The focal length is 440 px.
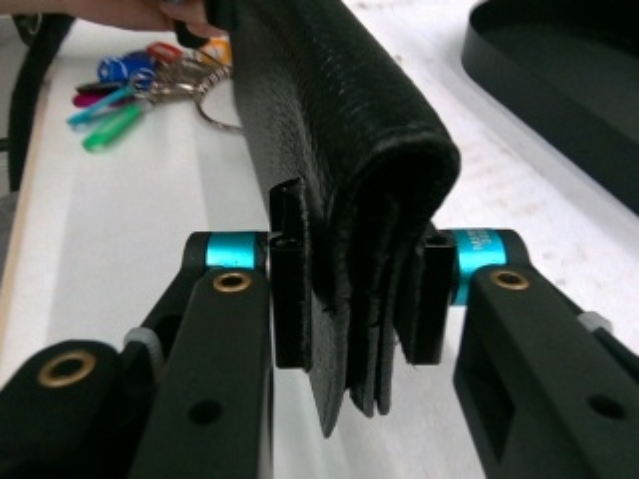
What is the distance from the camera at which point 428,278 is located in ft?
0.279

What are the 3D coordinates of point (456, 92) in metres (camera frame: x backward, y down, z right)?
(-0.298, -0.101, 0.093)

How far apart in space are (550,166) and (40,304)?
26.0 centimetres

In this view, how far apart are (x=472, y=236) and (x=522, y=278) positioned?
0.051 feet

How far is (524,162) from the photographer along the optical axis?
9.55 inches

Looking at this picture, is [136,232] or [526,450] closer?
[526,450]

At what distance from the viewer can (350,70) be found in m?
0.085

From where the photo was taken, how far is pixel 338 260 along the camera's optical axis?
0.269 ft

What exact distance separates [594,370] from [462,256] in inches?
1.32

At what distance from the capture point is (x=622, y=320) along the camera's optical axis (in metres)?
0.171

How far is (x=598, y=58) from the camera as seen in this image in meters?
0.330

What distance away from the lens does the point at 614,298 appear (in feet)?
0.587

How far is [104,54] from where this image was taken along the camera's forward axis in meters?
0.352

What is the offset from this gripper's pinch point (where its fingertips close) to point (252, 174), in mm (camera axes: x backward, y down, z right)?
(-126, -42, -44)

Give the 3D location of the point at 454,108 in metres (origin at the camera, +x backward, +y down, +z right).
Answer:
(-0.283, -0.085, 0.087)

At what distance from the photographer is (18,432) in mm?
45

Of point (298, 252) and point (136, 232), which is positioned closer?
point (298, 252)

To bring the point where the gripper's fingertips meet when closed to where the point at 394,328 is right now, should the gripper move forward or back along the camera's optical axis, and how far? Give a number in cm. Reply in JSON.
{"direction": "back", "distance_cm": 1.9}

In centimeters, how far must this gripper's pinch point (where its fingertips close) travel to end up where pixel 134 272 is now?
11.9

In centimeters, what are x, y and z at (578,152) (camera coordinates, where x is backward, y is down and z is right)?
(-23.6, -4.7, 14.0)

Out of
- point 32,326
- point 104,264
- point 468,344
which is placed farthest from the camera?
point 104,264

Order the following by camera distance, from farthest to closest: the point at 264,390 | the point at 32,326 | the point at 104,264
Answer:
the point at 104,264
the point at 32,326
the point at 264,390

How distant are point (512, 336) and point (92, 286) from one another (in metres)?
0.177

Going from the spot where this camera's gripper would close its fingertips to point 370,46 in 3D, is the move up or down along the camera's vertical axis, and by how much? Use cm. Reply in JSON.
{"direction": "up", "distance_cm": 4.8}

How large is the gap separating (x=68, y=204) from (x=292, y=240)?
0.187 m

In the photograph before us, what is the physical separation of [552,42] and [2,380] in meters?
0.416
